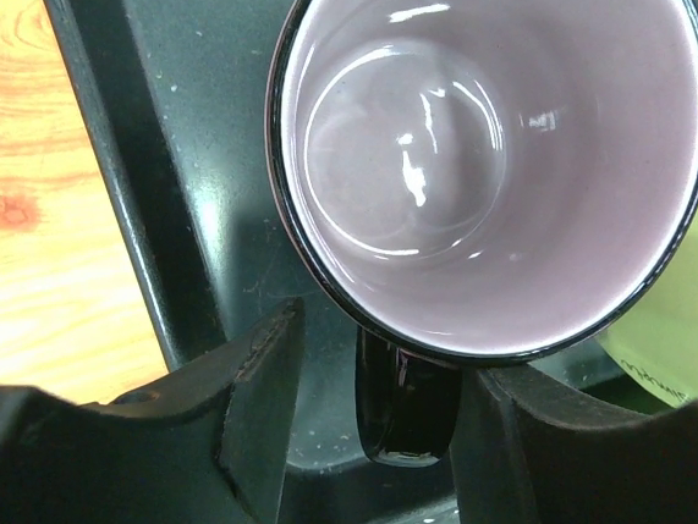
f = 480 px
How far is pixel (696, 66) from where the picture was taken in m?
=> Approx. 0.089 m.
Compare pixel (3, 186) with pixel (315, 411): which one is closer to the camera?
=> Pixel (3, 186).
the depth at the grey-lilac cup at (487, 143) in m?
=> Approx. 0.138 m.
Camera distance of pixel (196, 42) in m?
=> Approx. 0.154 m.
does pixel (647, 49) sit further than 0.17 m away from the lens
Yes or no?
=> No.
Work out how far pixel (467, 481) is from the camera's viewpoint. I need it in m.
=> Approx. 0.099 m.
Please tell me the depth of pixel (551, 259) as seen from the camera. I need it in m.
=> Approx. 0.111 m.
